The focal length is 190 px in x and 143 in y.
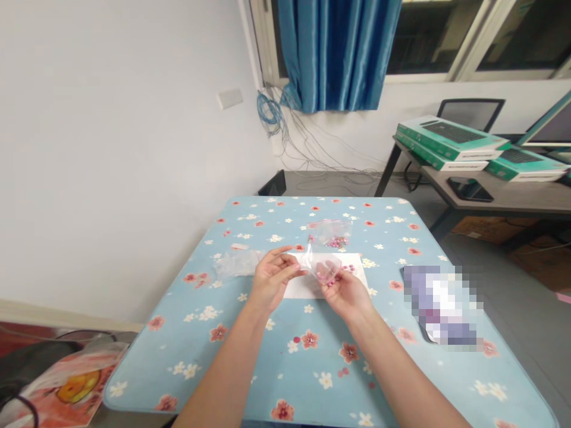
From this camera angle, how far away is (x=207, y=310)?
1.202ft

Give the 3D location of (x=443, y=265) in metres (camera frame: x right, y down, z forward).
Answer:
(0.350, 0.152, 0.389)

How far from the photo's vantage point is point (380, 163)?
6.793ft

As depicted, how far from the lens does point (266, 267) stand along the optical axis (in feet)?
1.03

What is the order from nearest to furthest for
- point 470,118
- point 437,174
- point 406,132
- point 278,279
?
point 278,279 < point 437,174 < point 406,132 < point 470,118

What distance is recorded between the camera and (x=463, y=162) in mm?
592

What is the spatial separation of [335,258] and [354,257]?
0.09 m

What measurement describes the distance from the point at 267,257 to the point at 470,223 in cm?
147.3

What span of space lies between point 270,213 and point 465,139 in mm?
764

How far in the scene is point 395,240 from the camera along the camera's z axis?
0.46 metres

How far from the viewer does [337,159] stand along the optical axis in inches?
82.16

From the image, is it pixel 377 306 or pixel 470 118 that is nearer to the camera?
pixel 377 306

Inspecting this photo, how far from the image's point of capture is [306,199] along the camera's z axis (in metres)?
0.64

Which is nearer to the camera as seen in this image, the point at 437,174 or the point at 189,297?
the point at 189,297

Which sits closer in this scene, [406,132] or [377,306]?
[377,306]

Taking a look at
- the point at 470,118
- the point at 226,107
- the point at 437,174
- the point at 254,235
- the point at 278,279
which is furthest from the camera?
the point at 470,118

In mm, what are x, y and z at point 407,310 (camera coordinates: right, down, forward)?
(220, 233, 322)

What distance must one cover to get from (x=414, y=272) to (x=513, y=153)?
0.76m

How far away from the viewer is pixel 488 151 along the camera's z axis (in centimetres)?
56.6

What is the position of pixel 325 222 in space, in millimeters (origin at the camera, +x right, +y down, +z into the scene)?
(114, 33, 520)

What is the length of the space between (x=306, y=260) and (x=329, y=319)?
0.15 metres

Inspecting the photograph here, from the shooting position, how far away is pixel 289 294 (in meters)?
0.38

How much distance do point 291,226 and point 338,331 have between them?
0.32 metres
